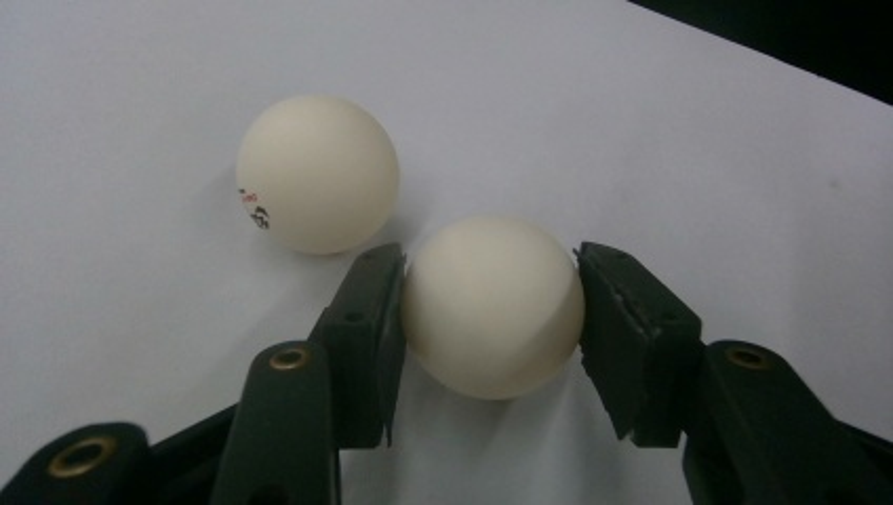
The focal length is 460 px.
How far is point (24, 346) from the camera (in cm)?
10.3
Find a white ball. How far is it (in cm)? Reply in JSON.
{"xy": [491, 308], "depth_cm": 7.4}
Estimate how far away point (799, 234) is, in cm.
16.1
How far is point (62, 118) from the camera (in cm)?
14.2
